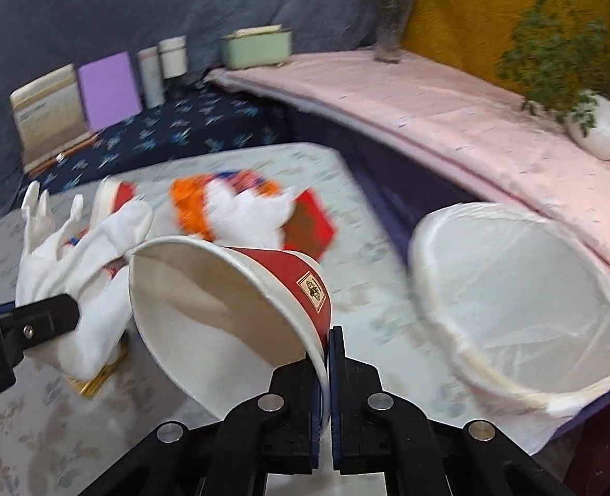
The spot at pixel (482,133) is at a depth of 473mm.
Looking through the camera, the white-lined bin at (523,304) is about 371mm away.
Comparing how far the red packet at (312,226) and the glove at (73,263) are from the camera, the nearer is the glove.
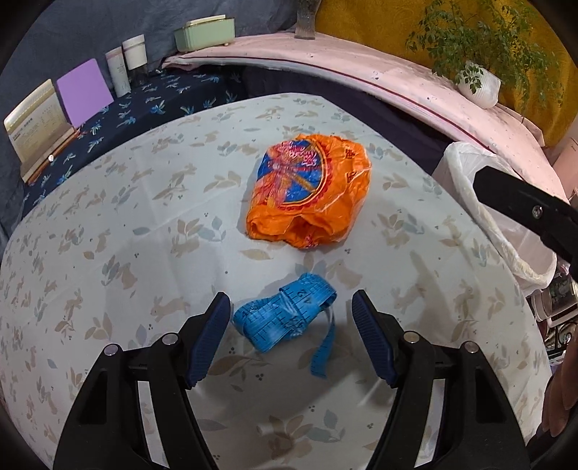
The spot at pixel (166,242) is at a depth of 152mm.
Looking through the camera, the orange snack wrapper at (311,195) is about 168mm away.
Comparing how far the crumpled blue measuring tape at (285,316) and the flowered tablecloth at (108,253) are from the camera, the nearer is the crumpled blue measuring tape.
